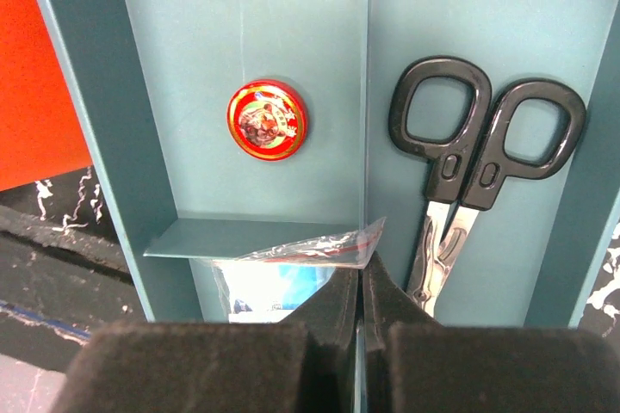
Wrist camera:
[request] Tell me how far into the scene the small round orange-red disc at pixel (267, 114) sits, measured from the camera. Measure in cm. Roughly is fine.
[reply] 12
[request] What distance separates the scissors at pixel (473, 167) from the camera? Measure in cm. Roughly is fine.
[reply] 13
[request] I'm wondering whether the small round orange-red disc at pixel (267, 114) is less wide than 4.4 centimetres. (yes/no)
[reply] yes
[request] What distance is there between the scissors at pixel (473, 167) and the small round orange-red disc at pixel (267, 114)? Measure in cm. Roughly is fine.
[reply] 7
